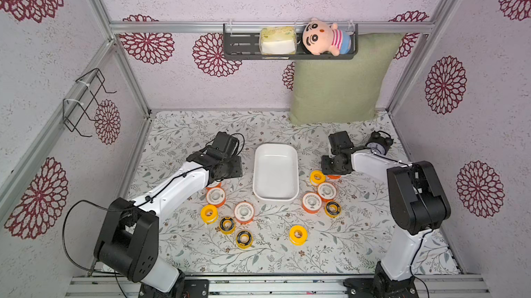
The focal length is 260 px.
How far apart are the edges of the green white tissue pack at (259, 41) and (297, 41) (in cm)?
13.5
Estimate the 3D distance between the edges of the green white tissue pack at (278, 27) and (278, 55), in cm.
10.2
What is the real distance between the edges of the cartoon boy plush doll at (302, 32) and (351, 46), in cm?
17.3
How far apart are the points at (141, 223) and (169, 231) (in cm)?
48.6
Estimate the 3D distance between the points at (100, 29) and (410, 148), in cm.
133.4
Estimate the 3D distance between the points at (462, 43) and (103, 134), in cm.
128.3
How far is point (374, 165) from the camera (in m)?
0.636
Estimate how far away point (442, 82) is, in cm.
95.1
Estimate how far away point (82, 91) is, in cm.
78.2
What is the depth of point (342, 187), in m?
0.982
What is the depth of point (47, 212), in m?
0.694
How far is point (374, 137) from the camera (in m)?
1.034
